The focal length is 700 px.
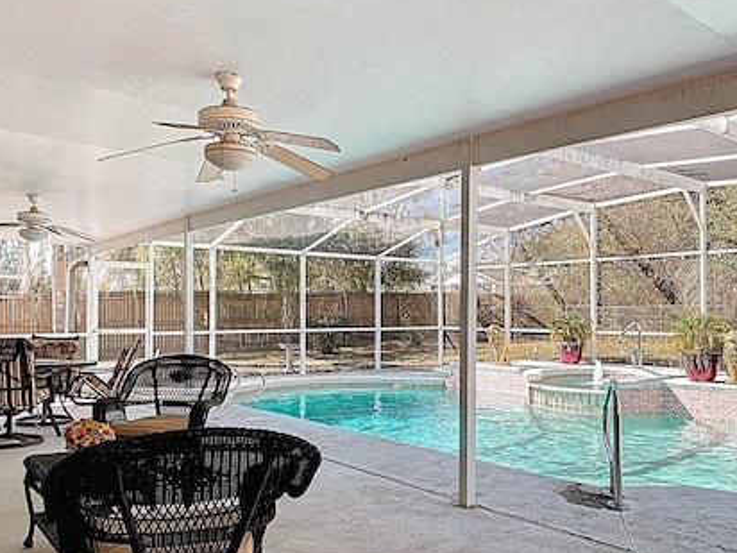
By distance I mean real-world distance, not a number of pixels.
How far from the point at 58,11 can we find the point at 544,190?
879cm

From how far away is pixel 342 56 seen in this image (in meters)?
3.24

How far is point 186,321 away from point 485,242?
7.13m

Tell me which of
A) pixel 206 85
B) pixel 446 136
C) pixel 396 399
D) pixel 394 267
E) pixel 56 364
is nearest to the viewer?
pixel 206 85

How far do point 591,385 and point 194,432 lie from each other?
928 cm

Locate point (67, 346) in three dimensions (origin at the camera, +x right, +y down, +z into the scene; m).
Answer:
(-3.60, 0.84, 8.31)

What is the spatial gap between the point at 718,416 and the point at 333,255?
7.04 meters

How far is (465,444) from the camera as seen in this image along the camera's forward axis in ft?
14.6

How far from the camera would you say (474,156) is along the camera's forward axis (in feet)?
15.1

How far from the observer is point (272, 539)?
3.74m

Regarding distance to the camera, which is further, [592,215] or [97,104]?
[592,215]

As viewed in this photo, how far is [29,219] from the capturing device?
708cm

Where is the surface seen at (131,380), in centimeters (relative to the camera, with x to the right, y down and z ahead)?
(-174, 76, 508)

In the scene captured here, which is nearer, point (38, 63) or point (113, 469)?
point (113, 469)

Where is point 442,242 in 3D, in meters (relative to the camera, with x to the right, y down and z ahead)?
(1.38, -0.62, 12.96)

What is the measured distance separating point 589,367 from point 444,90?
28.7 feet

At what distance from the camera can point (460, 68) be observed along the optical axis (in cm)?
336

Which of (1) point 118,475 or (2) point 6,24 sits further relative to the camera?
(2) point 6,24

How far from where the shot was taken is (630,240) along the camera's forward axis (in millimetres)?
12053

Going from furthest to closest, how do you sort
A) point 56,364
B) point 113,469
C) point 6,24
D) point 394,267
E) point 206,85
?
1. point 394,267
2. point 56,364
3. point 206,85
4. point 6,24
5. point 113,469

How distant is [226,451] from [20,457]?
469cm

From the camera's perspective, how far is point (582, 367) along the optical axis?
37.3 ft

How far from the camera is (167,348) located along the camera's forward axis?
40.5 feet
